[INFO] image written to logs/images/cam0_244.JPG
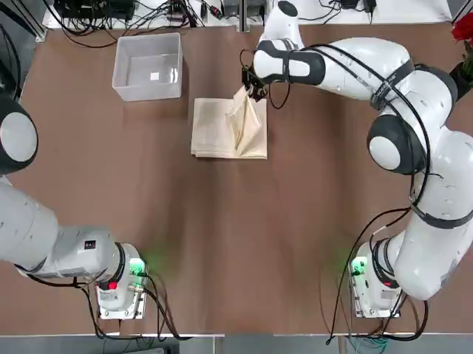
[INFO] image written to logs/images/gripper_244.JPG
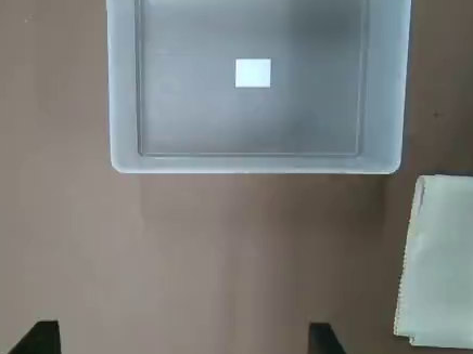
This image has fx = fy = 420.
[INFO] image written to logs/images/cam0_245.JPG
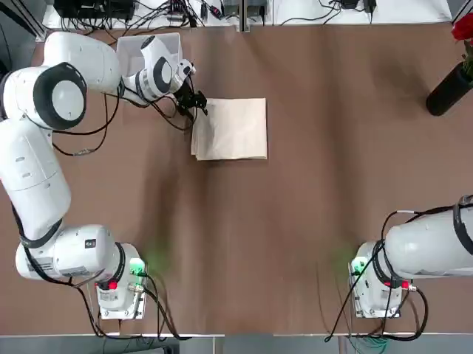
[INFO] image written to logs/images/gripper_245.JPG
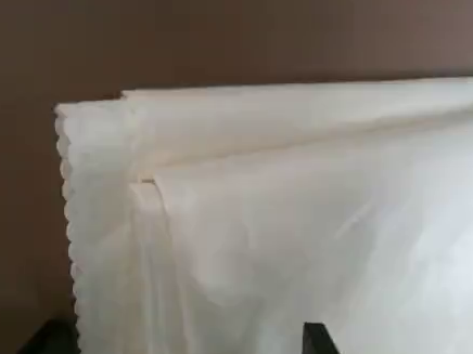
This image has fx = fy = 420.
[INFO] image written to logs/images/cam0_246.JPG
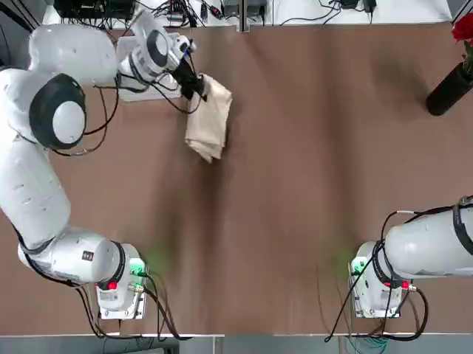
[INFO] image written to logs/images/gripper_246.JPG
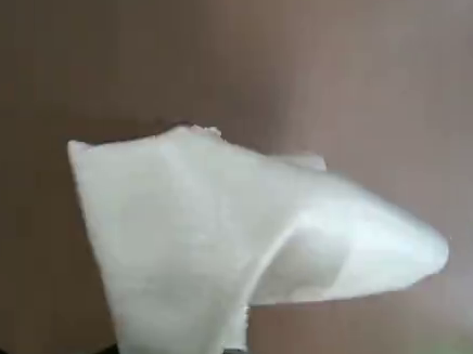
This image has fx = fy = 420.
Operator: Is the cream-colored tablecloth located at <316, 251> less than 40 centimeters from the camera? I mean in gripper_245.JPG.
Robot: Yes.
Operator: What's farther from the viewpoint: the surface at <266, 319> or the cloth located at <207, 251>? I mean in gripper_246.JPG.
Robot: The surface at <266, 319>.
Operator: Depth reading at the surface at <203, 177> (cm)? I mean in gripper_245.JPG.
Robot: 14.9 centimeters.
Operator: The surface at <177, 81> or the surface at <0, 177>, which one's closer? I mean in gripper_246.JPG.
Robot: The surface at <0, 177>.
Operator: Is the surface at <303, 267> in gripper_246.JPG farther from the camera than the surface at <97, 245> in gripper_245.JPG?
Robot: Yes.
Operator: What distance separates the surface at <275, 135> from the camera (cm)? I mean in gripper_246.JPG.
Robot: 32.3 centimeters.
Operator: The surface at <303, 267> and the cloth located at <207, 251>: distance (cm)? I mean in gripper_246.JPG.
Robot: 4.4 centimeters.
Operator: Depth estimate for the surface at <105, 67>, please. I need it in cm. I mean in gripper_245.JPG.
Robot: 13.0 centimeters.
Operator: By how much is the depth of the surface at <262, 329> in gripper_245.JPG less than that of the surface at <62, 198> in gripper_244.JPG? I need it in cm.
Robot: 39.4 centimeters.
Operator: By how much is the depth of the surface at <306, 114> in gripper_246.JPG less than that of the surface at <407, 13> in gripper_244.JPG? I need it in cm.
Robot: 13.2 centimeters.
